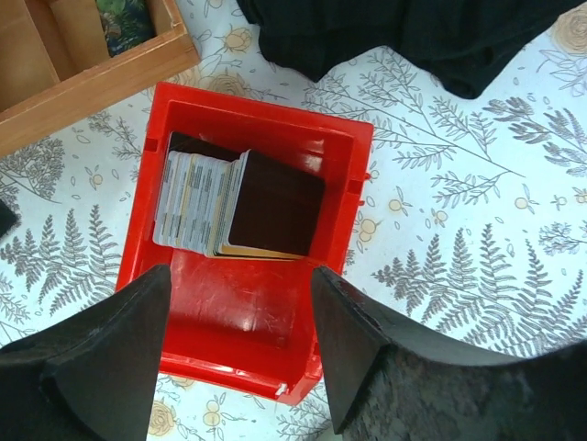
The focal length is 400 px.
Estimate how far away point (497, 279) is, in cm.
28.1
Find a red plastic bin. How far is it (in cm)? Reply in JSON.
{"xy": [239, 344], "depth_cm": 28.4}
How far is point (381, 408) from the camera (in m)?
0.075
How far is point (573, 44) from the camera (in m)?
0.273
